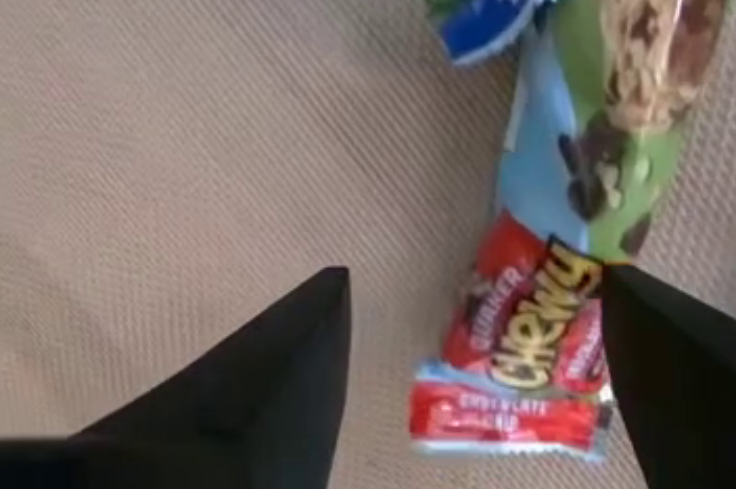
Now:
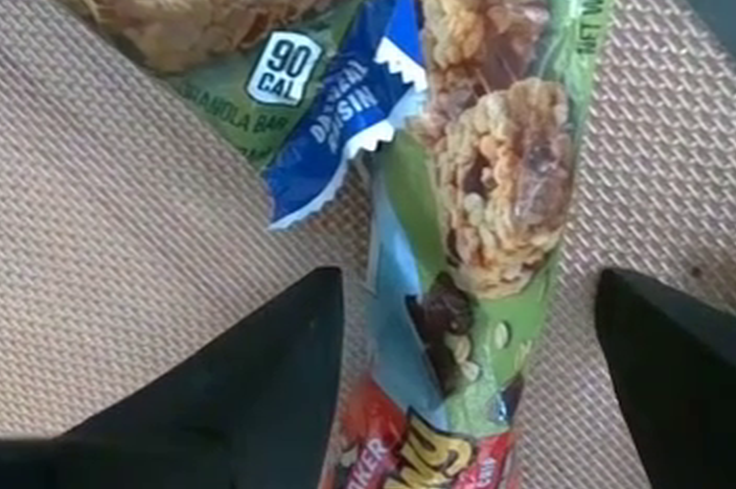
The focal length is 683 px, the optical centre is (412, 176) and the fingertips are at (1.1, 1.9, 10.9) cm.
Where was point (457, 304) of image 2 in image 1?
[609, 139]
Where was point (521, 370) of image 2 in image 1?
[650, 212]
